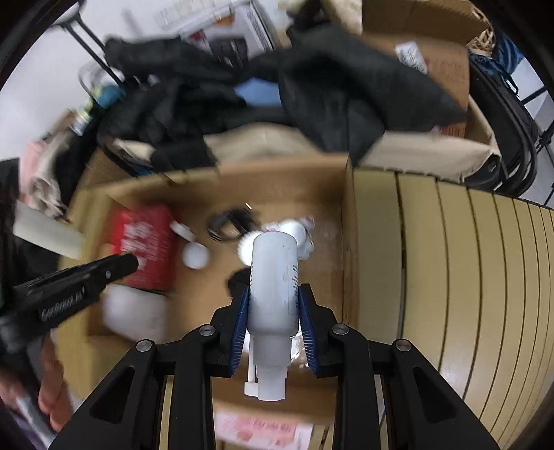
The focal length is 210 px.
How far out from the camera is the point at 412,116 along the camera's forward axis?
0.160 metres

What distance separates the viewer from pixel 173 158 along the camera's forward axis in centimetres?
32.3

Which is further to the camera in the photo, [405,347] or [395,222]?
[395,222]

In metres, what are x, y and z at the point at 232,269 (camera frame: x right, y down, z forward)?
(-0.044, 0.037, 0.225)

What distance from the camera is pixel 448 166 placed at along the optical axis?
8.23 inches

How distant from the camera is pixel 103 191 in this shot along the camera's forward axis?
35.5 centimetres

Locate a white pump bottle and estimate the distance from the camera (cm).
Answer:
[274, 280], 11.5 cm

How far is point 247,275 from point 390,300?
0.472ft

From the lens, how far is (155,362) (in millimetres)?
61

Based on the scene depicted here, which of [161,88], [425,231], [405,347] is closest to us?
[405,347]

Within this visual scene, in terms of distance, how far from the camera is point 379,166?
22.9 cm

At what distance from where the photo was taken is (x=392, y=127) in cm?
19.2

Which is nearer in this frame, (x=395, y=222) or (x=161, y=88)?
(x=395, y=222)

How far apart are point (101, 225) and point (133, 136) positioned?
0.242 m

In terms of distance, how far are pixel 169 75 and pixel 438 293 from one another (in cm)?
61.5

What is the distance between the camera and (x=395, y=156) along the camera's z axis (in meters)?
0.219

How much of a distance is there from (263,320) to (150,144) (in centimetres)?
41.9

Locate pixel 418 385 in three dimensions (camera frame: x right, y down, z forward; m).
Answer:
(0.050, 0.052, 0.047)
